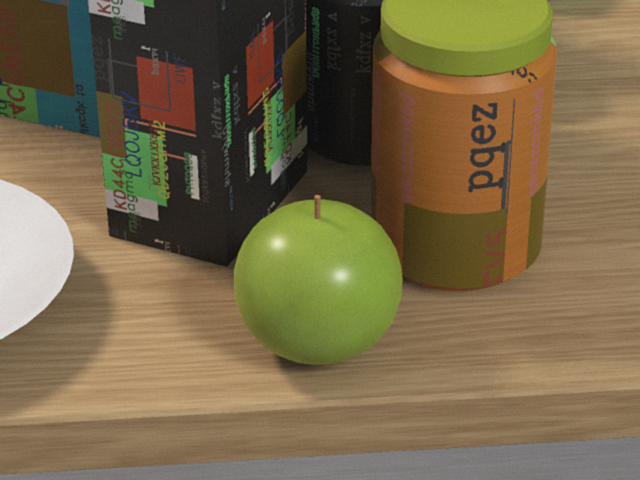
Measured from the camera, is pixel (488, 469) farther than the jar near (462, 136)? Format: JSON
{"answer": true}

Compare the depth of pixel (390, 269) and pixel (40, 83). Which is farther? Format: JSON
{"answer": "pixel (40, 83)"}

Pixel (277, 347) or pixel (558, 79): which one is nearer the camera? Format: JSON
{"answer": "pixel (277, 347)"}

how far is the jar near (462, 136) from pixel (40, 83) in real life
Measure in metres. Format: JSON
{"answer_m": 0.255}

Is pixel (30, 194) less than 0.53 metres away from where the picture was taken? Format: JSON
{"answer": false}

